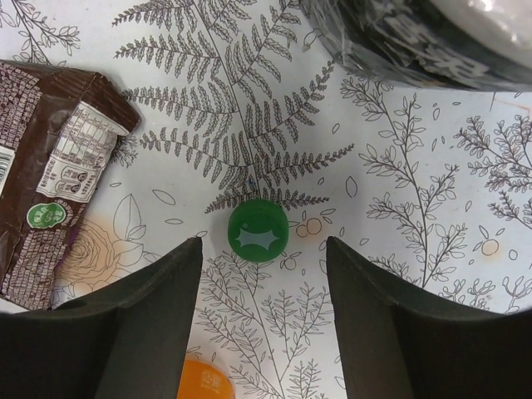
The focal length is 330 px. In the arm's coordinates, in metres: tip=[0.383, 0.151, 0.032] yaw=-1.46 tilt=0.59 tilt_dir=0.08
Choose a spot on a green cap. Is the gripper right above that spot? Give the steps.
Green cap: pixel (258, 230)
Going straight down, the gripper lands at: (263, 240)
Gap right in the image ≈ -0.002 m
Gap up in the image ≈ 0.005 m
Image right, in the arm's axes = (cos(yaw), sin(yaw)) = (cos(-1.46), sin(-1.46)) = (0.111, -0.994)
Image up, in the arm's axes = (-sin(yaw), cos(yaw)) = (0.994, 0.111)
Move = gap right × image right + gap up × image up = -0.002 × (0.111, -0.994) + 0.005 × (0.994, 0.111) = (0.005, 0.003) m
Goal = tip + move = (0.383, 0.151) + (0.005, 0.003) = (0.388, 0.154) m
Length of the move = √(0.005² + 0.003²) = 0.006 m
Lined up (within 0.02 m)? 0.006 < 0.02, so yes
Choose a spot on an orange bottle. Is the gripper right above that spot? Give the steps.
Orange bottle: pixel (204, 381)
Going straight down, the gripper lands at: (263, 240)
Gap right in the image ≈ -0.032 m
Gap up in the image ≈ -0.082 m
Image right, in the arm's axes = (cos(yaw), sin(yaw)) = (cos(-1.46), sin(-1.46)) = (0.111, -0.994)
Image up, in the arm's axes = (-sin(yaw), cos(yaw)) = (0.994, 0.111)
Move = gap right × image right + gap up × image up = -0.032 × (0.111, -0.994) + (-0.082) × (0.994, 0.111) = (-0.085, 0.023) m
Goal = tip + move = (0.383, 0.151) + (-0.085, 0.023) = (0.298, 0.174) m
Length of the move = √((-0.085)² + 0.023²) = 0.088 m
Lined up (within 0.02 m)? 0.088 ≥ 0.02, so no
